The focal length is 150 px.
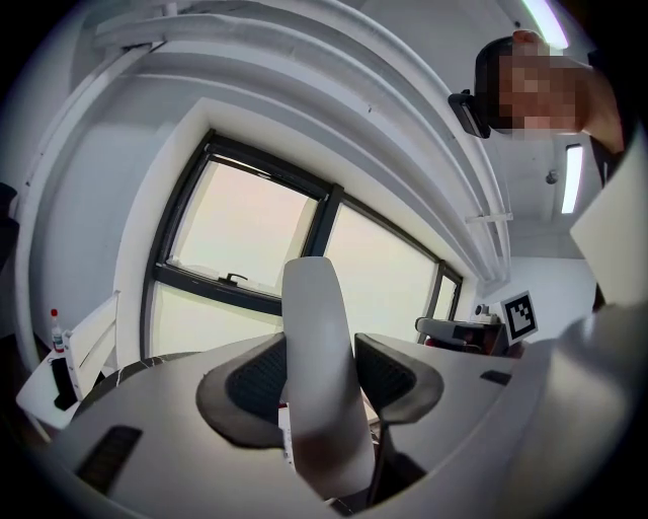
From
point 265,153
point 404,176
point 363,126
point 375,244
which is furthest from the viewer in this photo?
point 375,244

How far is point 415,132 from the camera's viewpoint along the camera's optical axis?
599mm

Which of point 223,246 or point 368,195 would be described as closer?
point 223,246

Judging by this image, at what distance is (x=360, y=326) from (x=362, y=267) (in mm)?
521

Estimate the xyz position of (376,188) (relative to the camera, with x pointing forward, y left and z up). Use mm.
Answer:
(908, -345, 459)

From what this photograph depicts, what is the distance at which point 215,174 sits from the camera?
0.778 m

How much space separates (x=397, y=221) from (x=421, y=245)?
519mm

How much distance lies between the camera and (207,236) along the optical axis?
0.787 meters

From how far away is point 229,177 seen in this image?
2.679ft

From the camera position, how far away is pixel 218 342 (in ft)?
2.619

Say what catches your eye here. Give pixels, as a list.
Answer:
- handset (317, 355)

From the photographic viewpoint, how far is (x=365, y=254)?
124.7 centimetres

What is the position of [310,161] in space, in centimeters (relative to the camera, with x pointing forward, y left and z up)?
(85.0, 7.7, 60.0)

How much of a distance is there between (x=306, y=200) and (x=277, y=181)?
0.233 m

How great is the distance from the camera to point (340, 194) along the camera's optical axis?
1.028 metres

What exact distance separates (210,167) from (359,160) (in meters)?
0.930

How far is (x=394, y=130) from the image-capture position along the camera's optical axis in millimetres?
638

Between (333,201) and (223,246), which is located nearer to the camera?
(223,246)
